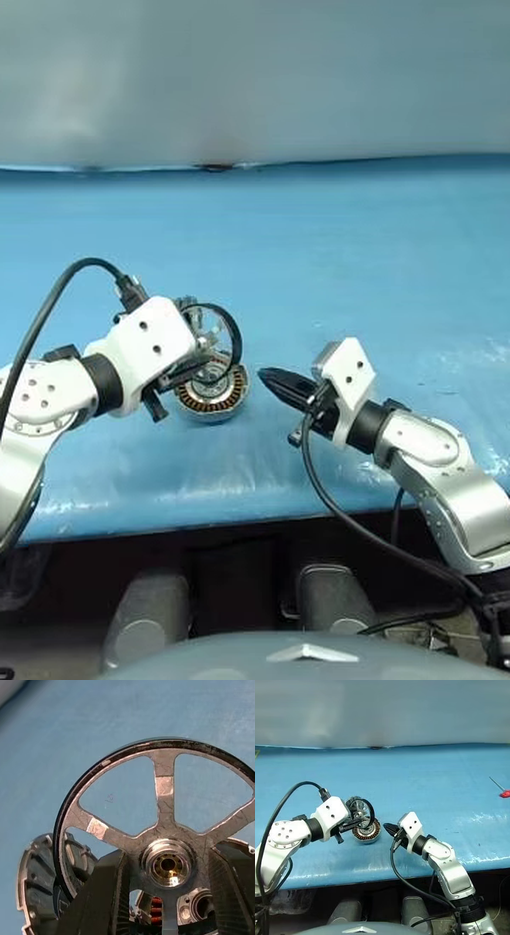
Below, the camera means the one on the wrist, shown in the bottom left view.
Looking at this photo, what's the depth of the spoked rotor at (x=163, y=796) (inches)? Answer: The depth is 3.7 in.
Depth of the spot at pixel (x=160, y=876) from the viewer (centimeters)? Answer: 9.9 cm, roughly.
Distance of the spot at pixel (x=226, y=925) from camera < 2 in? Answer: nope
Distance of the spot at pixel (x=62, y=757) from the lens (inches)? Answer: Somewhere near 15.3 in.
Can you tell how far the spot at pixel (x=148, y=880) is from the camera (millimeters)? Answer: About 100 mm.
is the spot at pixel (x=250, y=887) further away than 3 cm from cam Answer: yep
